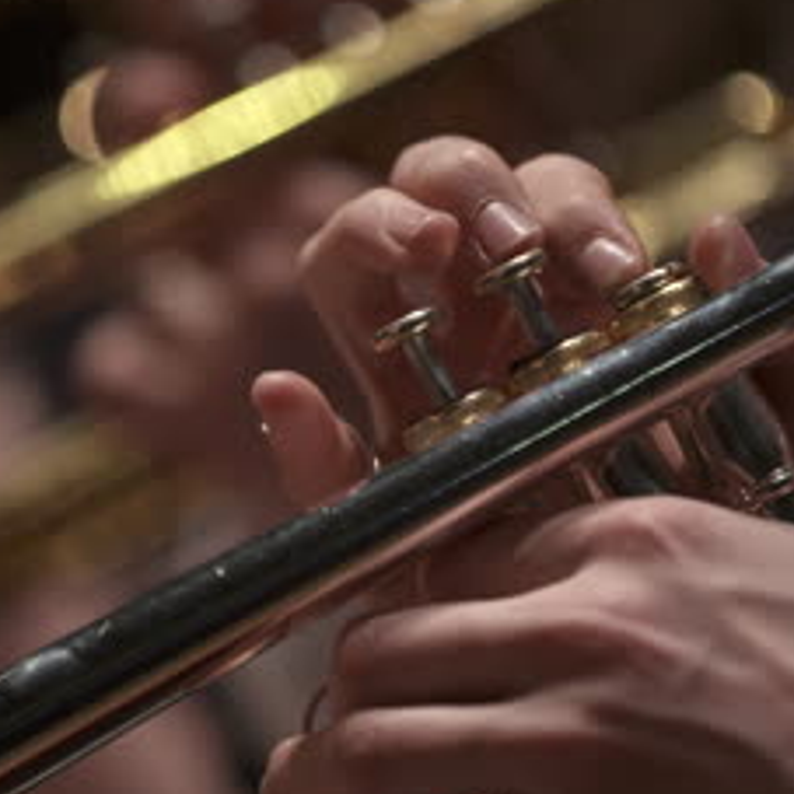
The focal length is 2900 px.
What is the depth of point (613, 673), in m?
0.56
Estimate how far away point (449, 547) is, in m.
0.60
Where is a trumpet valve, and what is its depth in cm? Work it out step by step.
Pixel: (435, 383)
Edge pixels: (403, 316), (459, 428)
Apparent size = √((459 - 403)² + (428 - 316)²) = 125 px
True size ≈ 2.6 cm
Distance = focal length · true size / apparent size = 2900 · 2.6 / 125 = 60.3 cm
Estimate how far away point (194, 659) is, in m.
0.58
